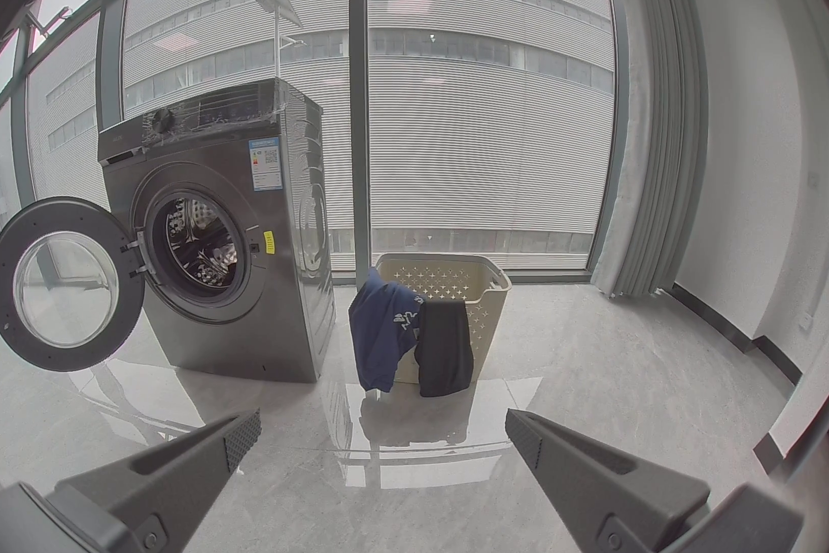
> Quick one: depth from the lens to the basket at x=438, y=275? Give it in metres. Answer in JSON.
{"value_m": 0.880}
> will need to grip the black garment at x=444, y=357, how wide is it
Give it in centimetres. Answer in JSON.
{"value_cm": 14.4}
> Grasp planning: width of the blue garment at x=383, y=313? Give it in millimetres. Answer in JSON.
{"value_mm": 179}
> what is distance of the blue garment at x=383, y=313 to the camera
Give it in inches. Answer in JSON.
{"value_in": 24.9}
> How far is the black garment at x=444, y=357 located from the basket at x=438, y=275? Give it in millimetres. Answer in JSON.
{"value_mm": 309}
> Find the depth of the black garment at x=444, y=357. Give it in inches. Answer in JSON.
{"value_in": 26.0}
